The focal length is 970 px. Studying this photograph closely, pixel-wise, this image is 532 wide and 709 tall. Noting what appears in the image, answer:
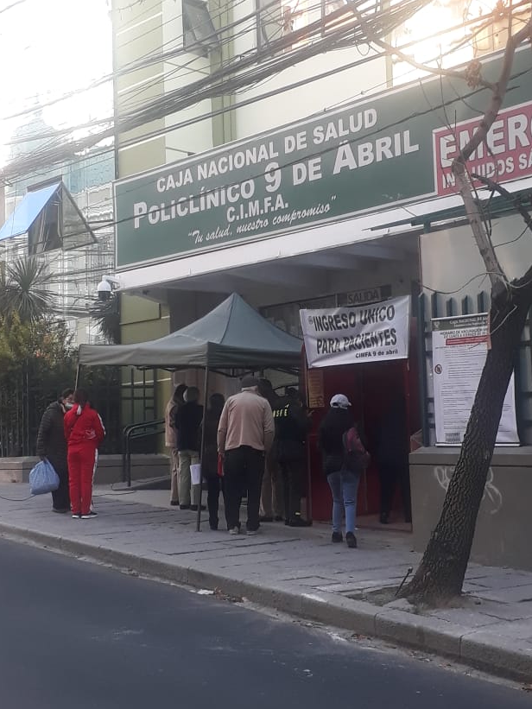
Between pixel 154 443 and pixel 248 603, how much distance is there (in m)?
10.3

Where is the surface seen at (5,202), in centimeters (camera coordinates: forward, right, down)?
(3381, -915, -534)

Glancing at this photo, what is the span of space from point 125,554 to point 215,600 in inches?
73.2

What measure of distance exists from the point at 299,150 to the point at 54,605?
305 inches

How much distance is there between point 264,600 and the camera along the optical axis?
26.9 ft

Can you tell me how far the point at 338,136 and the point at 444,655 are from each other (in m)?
8.05

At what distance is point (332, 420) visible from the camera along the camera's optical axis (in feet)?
33.4

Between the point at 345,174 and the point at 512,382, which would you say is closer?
the point at 512,382

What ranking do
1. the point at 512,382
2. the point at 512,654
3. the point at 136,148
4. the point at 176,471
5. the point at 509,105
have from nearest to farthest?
the point at 512,654 → the point at 512,382 → the point at 509,105 → the point at 176,471 → the point at 136,148

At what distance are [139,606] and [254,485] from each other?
11.3 ft

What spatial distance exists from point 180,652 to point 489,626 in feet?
7.16

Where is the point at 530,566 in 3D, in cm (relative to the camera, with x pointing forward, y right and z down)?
(874, 238, 190)

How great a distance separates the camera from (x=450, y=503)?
300 inches

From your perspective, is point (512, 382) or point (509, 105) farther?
point (509, 105)

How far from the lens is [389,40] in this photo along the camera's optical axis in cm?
1213

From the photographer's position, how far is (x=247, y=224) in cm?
1417

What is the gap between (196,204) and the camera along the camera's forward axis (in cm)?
1499

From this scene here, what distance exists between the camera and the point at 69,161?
922 inches

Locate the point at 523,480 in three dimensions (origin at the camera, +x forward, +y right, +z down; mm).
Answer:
(8806, 2337, 1143)

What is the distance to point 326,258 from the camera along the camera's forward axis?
13.7 meters

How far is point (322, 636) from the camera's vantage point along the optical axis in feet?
23.7

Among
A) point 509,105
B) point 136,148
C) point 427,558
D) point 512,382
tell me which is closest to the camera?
point 427,558

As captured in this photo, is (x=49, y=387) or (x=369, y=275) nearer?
(x=369, y=275)
